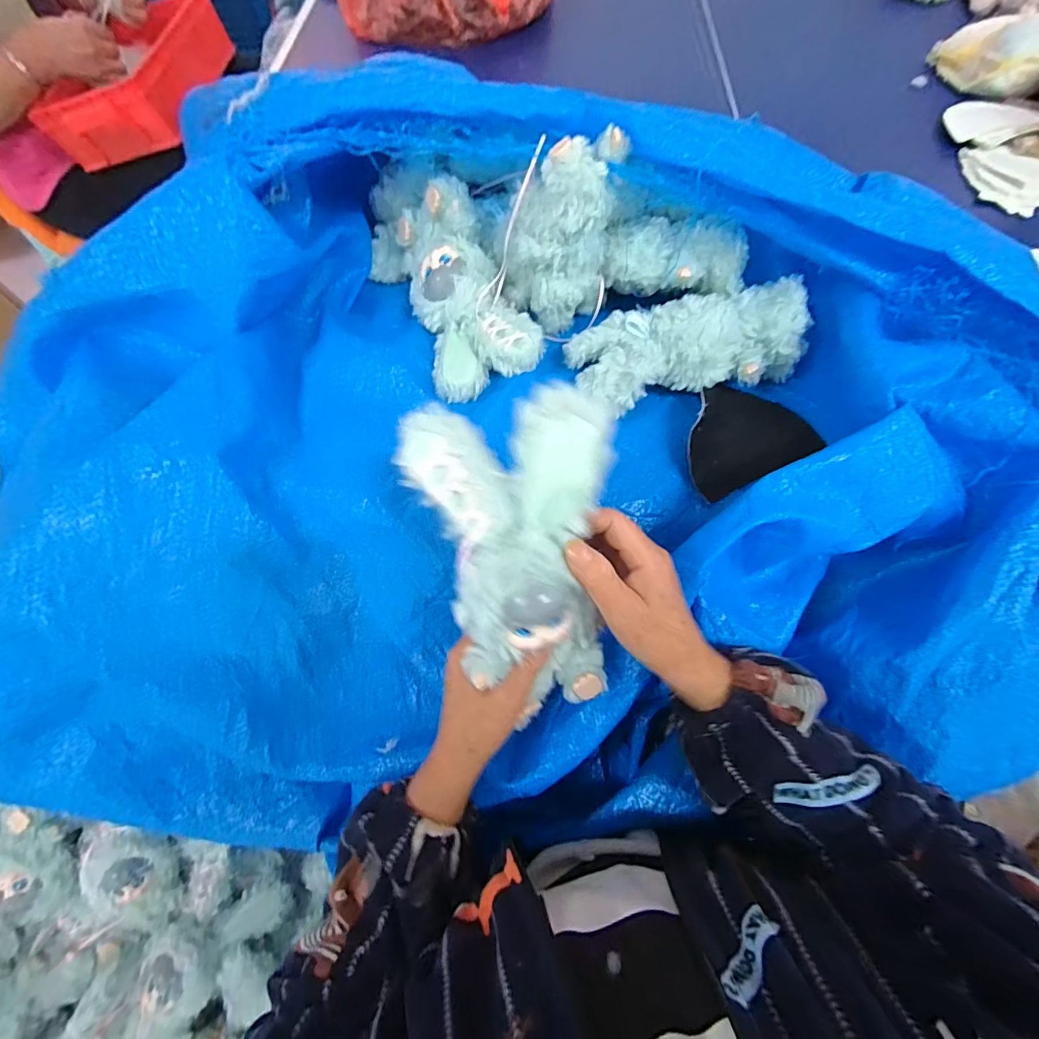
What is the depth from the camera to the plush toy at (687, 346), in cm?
44.3
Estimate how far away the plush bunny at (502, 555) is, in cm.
31.2
